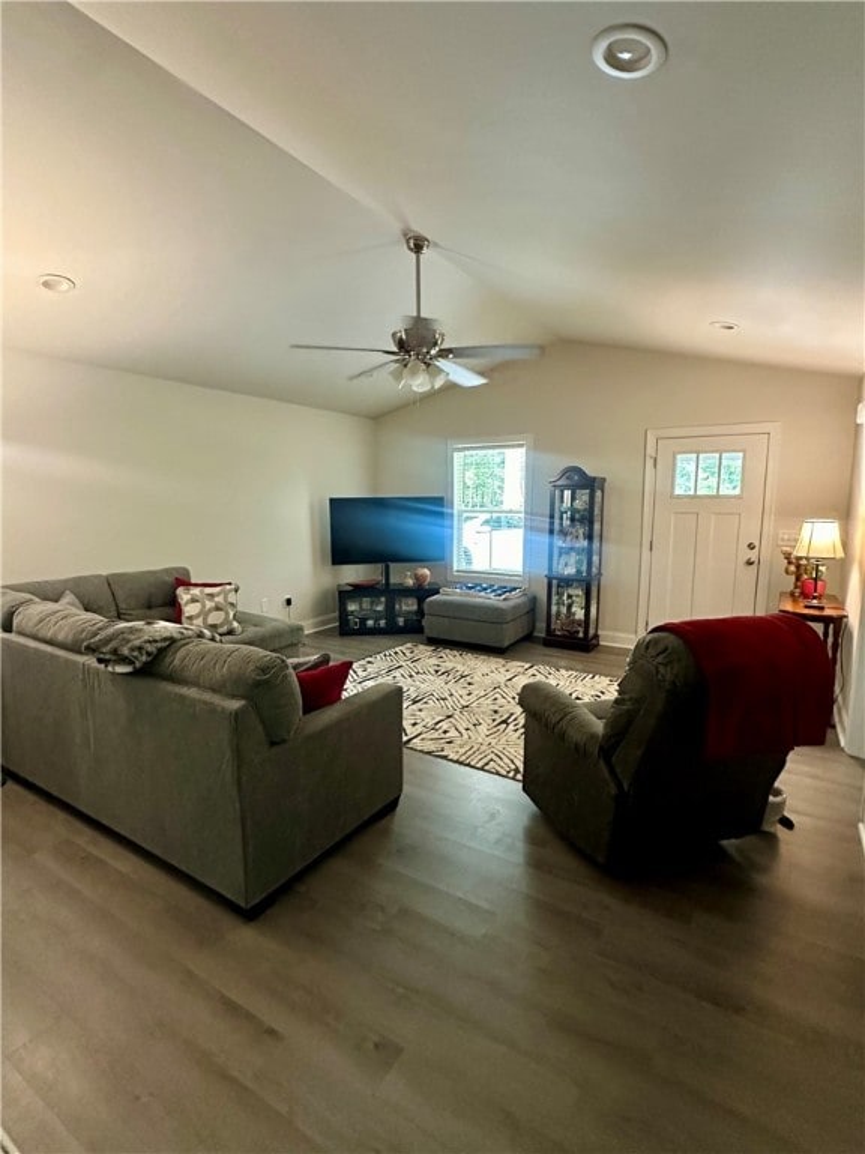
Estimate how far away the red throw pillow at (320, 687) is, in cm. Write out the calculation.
Edge pixels: (296, 677), (352, 666)
Physical size ≈ 23.3 cm
Apparent size = sqrt((352 - 296)^2 + (677 - 666)^2) = 57 px
Focal length ≈ 550 px
Depth = focal length * physical size / apparent size = 550 * 23.3 / 57 = 224.8 cm
